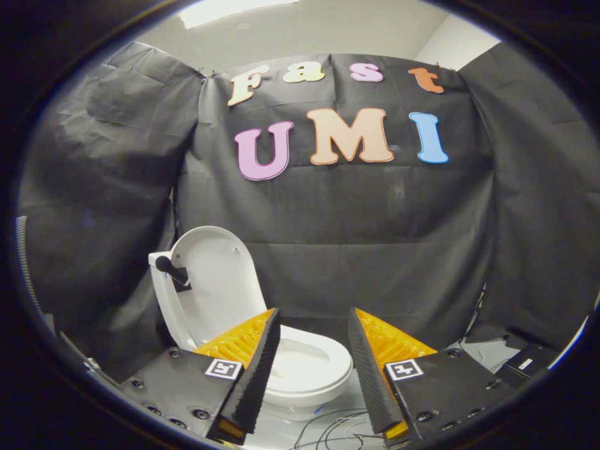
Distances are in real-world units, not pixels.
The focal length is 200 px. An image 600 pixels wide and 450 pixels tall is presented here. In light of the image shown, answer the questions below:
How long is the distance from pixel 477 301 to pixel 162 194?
1.61m

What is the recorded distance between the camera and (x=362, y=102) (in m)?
0.74

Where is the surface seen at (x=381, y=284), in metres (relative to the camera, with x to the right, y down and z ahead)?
(0.334, 0.284, 0.766)

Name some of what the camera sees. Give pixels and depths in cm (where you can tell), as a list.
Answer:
- black cloth wall [354, 237]: 79.0 cm
- toilet bowl [307, 369]
- floor [348, 400]

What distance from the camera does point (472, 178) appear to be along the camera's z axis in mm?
653

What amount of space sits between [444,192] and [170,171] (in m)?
1.24

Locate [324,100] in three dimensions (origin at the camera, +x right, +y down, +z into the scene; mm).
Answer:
(91, -652, 769)

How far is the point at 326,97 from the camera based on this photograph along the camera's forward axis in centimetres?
76.5

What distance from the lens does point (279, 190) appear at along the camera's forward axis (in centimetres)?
85.7

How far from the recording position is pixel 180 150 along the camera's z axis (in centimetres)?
84.0

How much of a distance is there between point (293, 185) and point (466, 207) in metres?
0.77

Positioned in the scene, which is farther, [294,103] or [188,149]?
[188,149]

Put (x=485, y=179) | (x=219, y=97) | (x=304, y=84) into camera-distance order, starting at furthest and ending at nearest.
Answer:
(x=219, y=97)
(x=304, y=84)
(x=485, y=179)

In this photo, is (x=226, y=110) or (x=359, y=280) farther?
(x=226, y=110)

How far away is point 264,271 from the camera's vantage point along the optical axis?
2.845 feet

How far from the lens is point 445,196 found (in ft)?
2.28

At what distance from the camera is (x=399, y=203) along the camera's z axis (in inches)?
29.20

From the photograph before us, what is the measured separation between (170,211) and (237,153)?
0.46 meters
